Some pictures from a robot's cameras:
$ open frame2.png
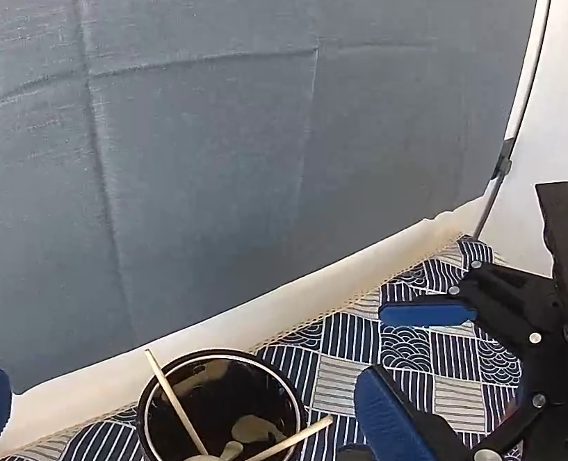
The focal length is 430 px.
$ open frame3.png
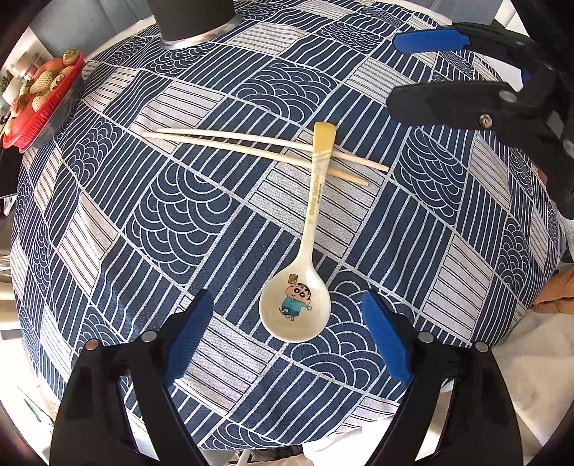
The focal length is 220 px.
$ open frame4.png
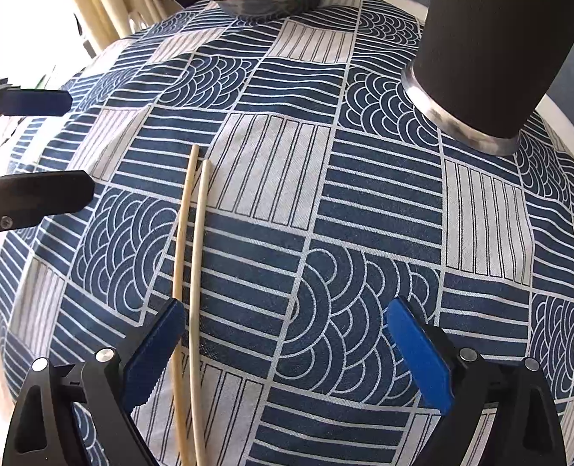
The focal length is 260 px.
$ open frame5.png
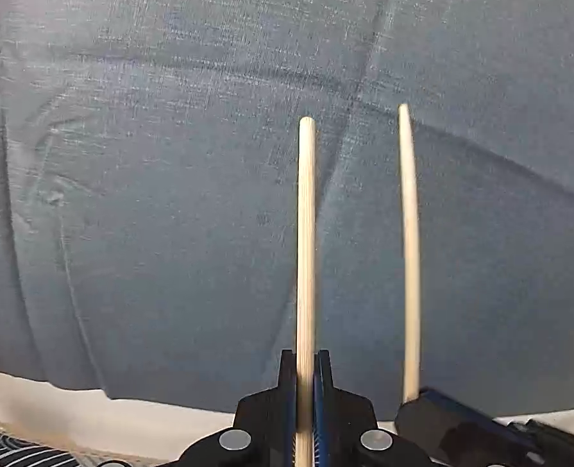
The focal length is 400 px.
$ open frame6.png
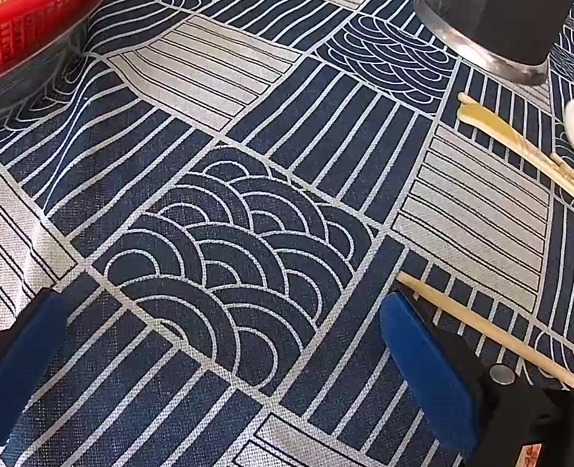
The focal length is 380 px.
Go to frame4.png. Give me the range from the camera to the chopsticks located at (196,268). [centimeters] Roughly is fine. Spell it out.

thirteen centimetres

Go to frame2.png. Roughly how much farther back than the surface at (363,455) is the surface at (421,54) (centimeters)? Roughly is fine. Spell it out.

seven centimetres

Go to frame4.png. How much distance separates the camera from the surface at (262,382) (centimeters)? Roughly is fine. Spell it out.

eleven centimetres

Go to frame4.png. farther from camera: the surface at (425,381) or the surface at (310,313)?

the surface at (310,313)

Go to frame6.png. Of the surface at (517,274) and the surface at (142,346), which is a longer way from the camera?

the surface at (517,274)

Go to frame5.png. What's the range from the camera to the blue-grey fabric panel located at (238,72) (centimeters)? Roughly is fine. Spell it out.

eighteen centimetres

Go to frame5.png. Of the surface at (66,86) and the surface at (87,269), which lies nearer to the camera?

the surface at (66,86)

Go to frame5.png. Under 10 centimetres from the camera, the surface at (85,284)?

no

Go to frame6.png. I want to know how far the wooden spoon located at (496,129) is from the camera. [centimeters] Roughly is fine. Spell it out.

seventeen centimetres

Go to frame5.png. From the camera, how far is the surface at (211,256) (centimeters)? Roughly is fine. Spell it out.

twenty-four centimetres

